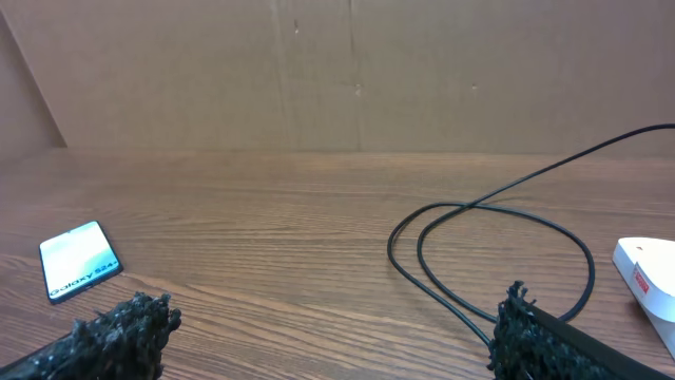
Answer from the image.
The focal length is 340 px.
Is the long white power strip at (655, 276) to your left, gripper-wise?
nope
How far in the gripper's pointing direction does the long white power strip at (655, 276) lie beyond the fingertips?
0.135 meters
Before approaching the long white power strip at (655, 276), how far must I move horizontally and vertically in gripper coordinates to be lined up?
0.240 meters right; 0.094 meters down
